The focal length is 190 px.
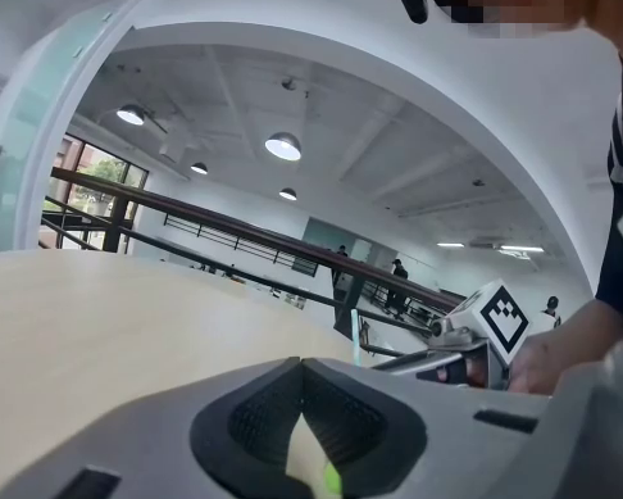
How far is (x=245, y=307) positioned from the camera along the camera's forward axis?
515mm

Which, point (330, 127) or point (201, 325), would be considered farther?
point (330, 127)

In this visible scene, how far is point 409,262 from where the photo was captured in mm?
6440

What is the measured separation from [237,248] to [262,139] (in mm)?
3456

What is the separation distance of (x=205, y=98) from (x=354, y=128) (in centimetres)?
311.2

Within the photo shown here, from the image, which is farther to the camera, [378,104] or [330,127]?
[330,127]

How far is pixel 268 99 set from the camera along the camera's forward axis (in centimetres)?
322.6

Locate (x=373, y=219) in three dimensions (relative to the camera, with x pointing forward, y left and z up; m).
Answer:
(6.238, -2.043, 0.986)

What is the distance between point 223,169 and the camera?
5754 millimetres

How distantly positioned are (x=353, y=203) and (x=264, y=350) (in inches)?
245.42

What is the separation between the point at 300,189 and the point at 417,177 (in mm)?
3382

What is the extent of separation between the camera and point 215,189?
5.745m

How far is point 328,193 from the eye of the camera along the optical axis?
19.983 ft

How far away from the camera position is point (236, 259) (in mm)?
6160

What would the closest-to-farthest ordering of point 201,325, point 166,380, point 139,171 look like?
point 166,380 → point 201,325 → point 139,171

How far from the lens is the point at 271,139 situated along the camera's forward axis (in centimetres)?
227.5

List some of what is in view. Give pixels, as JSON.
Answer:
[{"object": "big round pale wooden table", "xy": [45, 313]}]

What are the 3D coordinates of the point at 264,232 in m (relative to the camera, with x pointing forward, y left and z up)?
(0.854, 0.210, 0.077)
